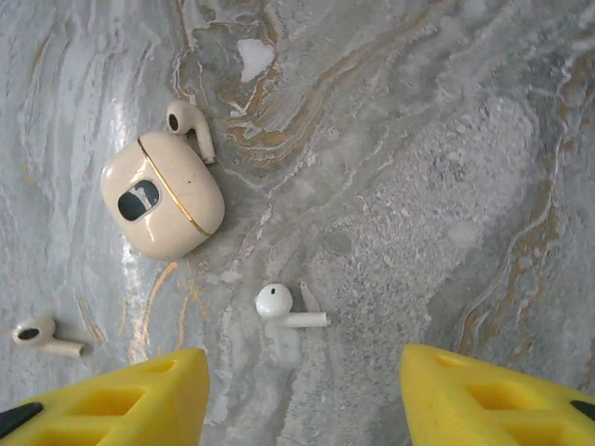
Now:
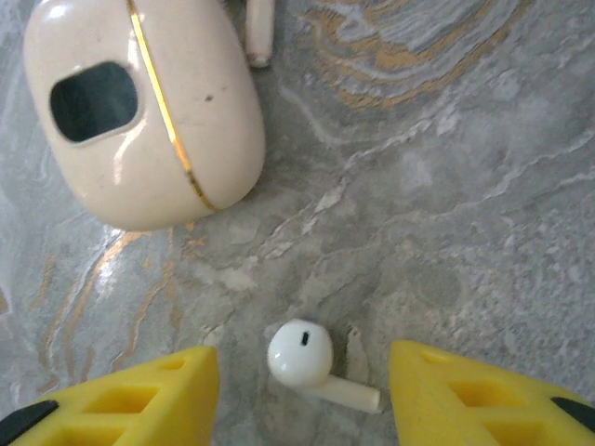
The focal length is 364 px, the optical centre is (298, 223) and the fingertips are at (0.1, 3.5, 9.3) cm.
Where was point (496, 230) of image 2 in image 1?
[356, 203]
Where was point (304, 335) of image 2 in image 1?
[272, 290]
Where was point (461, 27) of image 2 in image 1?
[301, 115]
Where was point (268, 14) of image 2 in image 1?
[208, 138]
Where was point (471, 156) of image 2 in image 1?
[329, 171]
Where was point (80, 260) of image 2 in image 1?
[142, 295]
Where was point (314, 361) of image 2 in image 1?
[282, 302]
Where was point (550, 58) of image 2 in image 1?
[348, 115]
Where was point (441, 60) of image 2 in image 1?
[297, 132]
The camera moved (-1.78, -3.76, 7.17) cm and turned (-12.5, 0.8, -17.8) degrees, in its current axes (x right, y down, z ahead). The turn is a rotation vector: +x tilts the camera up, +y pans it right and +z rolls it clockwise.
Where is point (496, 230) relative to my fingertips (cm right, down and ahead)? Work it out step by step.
Same point in image 1: (356, 203)
Lens distortion: small
Without the rotation = (356, 203) rotated by (12.5, -0.8, 17.8) degrees = (369, 141)
Disparity in x = 369 − 496 = -127 px
Pixels from centre = 369 − 298 = 71 px
Depth = (focal length × move right − pixels from centre × move ahead) / disparity = (364 × (-1.78) − 71 × 7.17) / (-127) = (-647.92 − 509.07) / (-127) = -1156.99 / (-127) = 9.1 cm
Right of the camera = (x − centre x) × depth / focal length = (496 − 298) × 9.1 / 364 = 5.0 cm
Down from the camera = (y − centre y) × depth / focal length = (230 − 223) × 9.1 / 364 = 0.2 cm
Offset = (right, down, depth) − fingertips = (5.0, 0.2, 9.1) − (0.1, 3.5, 9.3) = (4.9, -3.3, -0.2) cm
Between the fingers? no
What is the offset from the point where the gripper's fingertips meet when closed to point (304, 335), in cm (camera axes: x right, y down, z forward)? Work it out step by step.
Same point in image 1: (272, 290)
Lens distortion: small
Without the rotation = (272, 290) rotated by (12.5, -0.8, 17.8) degrees = (260, 199)
Disparity in y = 199 − 335 = -136 px
Pixels from centre = 199 − 223 = -24 px
Depth = (focal length × move down − pixels from centre × move ahead) / disparity = (364 × (-3.76) − (-24) × 7.17) / (-136) = (-1368.64 − (-172.08)) / (-136) = -1196.56 / (-136) = 8.8 cm
Right of the camera = (x − centre x) × depth / focal length = (304 − 298) × 8.8 / 364 = 0.1 cm
Down from the camera = (y − centre y) × depth / focal length = (335 − 223) × 8.8 / 364 = 2.7 cm
Offset = (right, down, depth) − fingertips = (0.1, 2.7, 8.8) − (0.1, 3.5, 9.3) = (0.0, -0.8, -0.5) cm
Between the fingers? yes
